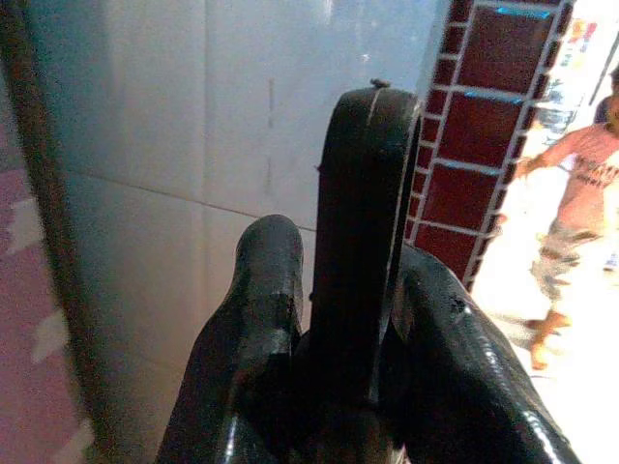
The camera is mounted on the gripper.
does pixel (268, 243) sit closer to the lens than pixel (285, 137) does
Write 1 for yes and 0 for no.
1
Depth reading at pixel (20, 188), in centimeters? Just the number.
29.5
What distance is there between pixel (35, 355) and pixel (35, 382), in centimeters? Just the number.
2.5
Could you work out the distance between pixel (427, 269) and pixel (20, 188), in centimeters? Just the number.
32.8
Range to pixel (488, 179), in centimeters? Just the number.
29.2
Which of these two is further from the camera: pixel (35, 355), pixel (427, 269)?
pixel (35, 355)
Give me the depth of pixel (35, 382). (Unit: centimeters) Just the number.
33.4
How far apart are pixel (268, 243) and pixel (285, 137) in real space, point to point, in centimeters? Just the number.
26.5
